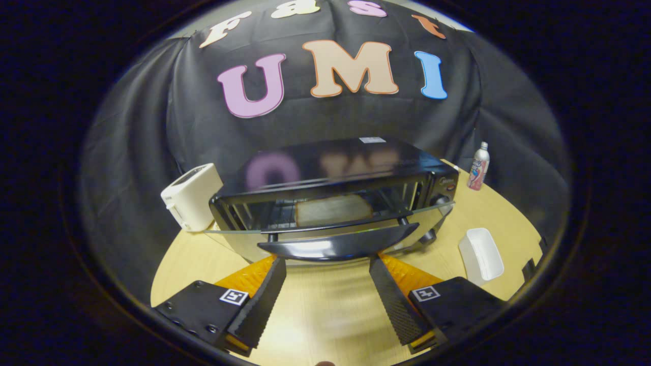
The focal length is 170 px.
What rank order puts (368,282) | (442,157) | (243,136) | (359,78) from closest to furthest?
(368,282) < (359,78) < (243,136) < (442,157)

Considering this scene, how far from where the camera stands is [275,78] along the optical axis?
1.479ft

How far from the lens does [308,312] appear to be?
7.04 inches

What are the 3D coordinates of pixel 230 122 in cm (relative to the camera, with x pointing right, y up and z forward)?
(-39.5, 30.8, 52.8)

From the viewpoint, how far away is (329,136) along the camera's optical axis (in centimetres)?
61.6

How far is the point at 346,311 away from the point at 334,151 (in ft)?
0.936

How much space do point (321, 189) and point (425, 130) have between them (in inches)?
28.63

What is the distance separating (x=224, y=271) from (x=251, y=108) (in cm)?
61.0

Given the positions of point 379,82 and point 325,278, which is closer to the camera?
point 325,278

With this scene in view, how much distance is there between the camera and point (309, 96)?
513 mm

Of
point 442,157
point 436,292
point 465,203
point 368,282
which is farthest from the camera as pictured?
point 442,157

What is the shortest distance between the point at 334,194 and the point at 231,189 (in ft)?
0.400

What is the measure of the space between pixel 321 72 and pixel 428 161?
52.6 centimetres

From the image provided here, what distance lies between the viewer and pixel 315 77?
1.525ft

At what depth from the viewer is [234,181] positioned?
19.6cm

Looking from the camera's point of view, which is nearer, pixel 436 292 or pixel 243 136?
pixel 436 292

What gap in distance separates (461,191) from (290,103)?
69.0 centimetres

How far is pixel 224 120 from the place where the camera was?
1.701 feet

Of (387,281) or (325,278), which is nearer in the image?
(387,281)

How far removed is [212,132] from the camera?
0.537 metres

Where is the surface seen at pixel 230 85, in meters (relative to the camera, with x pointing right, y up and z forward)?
(-0.389, 0.471, 0.436)

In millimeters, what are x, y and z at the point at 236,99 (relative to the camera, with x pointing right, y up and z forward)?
(-360, 399, 480)

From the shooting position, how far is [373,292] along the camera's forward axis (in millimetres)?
205
